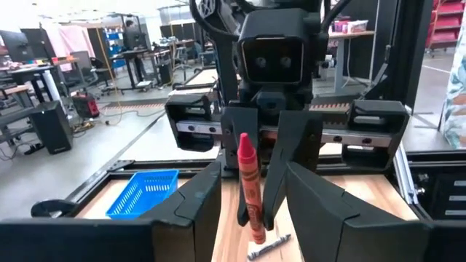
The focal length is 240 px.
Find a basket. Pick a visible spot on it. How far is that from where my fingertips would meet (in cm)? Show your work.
Where the fingertips would meet: pixel (256, 174), depth ~ 11.0 cm
Basket: pixel (151, 185), depth ~ 59.3 cm
Ahead = object depth - fingertip depth = 59.3 - 11.0 = 48.3 cm
Right of the fingertips ~ -22.0 cm
Down from the fingertips ~ 11.5 cm
Distance = sqrt(ahead**2 + right**2 + down**2) = sqrt(48.3**2 + (-22.0)**2 + 11.5**2) = 54.3 cm
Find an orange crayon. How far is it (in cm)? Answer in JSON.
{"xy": [248, 166], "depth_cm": 10.6}
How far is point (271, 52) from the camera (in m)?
0.168
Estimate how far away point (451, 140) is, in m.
2.144
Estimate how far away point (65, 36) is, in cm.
421.2
